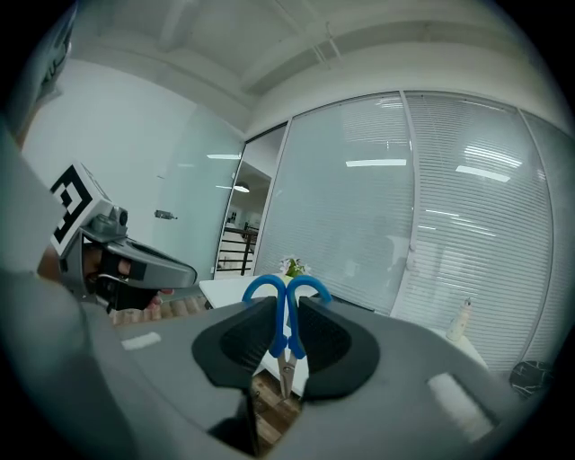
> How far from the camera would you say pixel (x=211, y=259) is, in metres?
About 1.772 m.
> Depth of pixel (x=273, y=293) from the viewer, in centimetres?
Looks like 64.8 cm.
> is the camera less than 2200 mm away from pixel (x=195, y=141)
yes
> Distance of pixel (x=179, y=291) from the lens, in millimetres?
The depth is 1410 mm.
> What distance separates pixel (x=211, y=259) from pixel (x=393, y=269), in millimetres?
roughly 2039 mm
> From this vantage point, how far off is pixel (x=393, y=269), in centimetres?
Its depth is about 60.5 cm.
